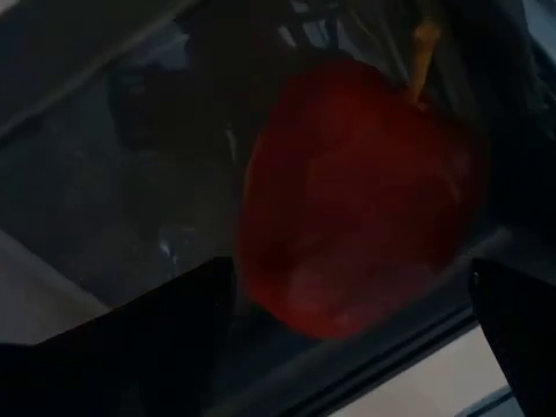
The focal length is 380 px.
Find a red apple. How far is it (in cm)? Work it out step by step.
Position in the image: (359, 198)
Endpoints: (288, 325), (408, 97)
Span in the image = sqrt((408 - 288)^2 + (325 - 97)^2) = 258 px
Real span: about 7.1 cm
Depth = focal length * real span / span in the image = 380 * 7.1 / 258 = 10.5 cm
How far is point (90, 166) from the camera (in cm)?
14.0
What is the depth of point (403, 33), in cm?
14.5
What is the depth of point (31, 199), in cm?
14.1
